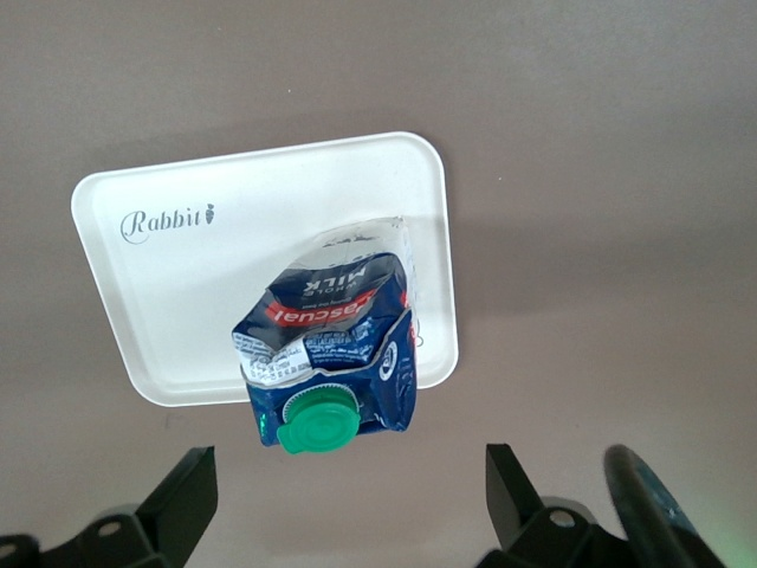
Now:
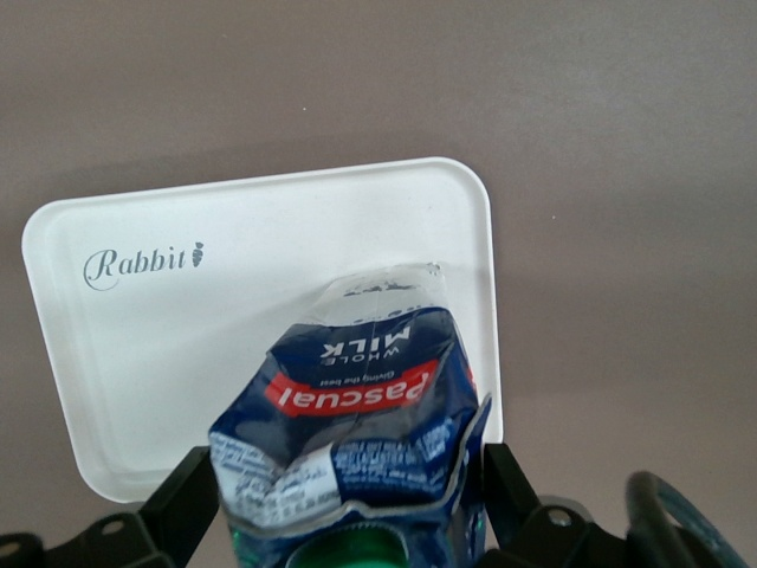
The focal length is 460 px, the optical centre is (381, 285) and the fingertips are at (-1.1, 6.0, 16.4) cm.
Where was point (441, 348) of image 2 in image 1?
[381, 280]
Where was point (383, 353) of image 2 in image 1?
[346, 286]
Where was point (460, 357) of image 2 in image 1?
[394, 285]
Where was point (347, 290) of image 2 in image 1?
[326, 242]
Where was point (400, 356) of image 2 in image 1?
[356, 287]
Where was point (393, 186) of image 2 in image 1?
[365, 156]
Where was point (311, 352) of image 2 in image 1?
[297, 287]
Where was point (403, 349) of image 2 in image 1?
[359, 282]
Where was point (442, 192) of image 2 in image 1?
[406, 159]
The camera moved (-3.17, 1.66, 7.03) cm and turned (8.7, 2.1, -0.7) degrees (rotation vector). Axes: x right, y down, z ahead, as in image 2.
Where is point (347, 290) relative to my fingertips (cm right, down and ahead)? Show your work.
In image 1: (326, 242)
Lens distortion: small
With the camera's turn undone = (326, 242) rotated by (-8.7, -2.1, 0.7) degrees = (309, 311)
Parallax in x = 309 - 347 = -38 px
Pixels from centre = 309 - 381 = -72 px
Depth = (focal length * move right - pixels from centre * move ahead) / parallax = (460 * (-3.17) - (-72) * 7.03) / (-38) = (-1458.2 - (-506.16)) / (-38) = -952.04 / (-38) = 25.1 cm
Right of the camera = (x - centre x) * depth / focal length = (347 - 381) * 25.1 / 460 = -1.9 cm
Down from the camera = (y - centre y) * depth / focal length = (290 - 285) * 25.1 / 460 = 0.3 cm
Offset = (right, down, depth) - fingertips = (-1.9, 0.3, 25.1) - (-1.1, 6.0, 16.4) = (-0.8, -5.7, 8.7) cm
Would closing now pinch that exact spot? no
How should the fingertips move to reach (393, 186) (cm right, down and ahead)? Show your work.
In image 1: (365, 156)
Lens distortion: small
With the camera's turn undone = (365, 156) rotated by (-8.7, -2.1, 0.7) degrees = (350, 228)
Parallax in x = 350 - 393 = -43 px
Pixels from centre = 350 - 381 = -31 px
Depth = (focal length * move right - pixels from centre * move ahead) / parallax = (460 * (-3.17) - (-31) * 7.03) / (-43) = (-1458.2 - (-217.93)) / (-43) = -1240.27 / (-43) = 28.8 cm
Right of the camera = (x - centre x) * depth / focal length = (393 - 381) * 28.8 / 460 = 0.8 cm
Down from the camera = (y - centre y) * depth / focal length = (186 - 285) * 28.8 / 460 = -6.2 cm
Offset = (right, down, depth) - fingertips = (0.8, -6.2, 28.8) - (-1.1, 6.0, 16.4) = (1.9, -12.2, 12.4) cm
Would closing now pinch that exact spot? no
